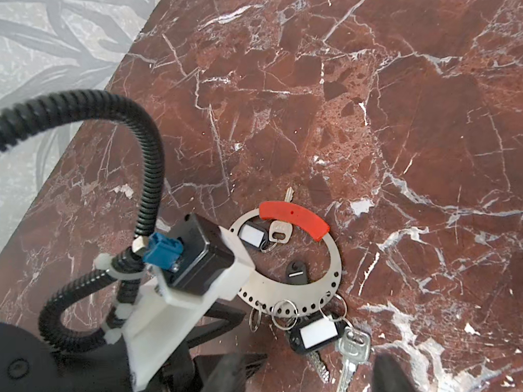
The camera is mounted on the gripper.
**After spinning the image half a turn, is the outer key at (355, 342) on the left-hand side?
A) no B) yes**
B

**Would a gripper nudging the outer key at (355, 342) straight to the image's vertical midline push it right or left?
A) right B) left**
B

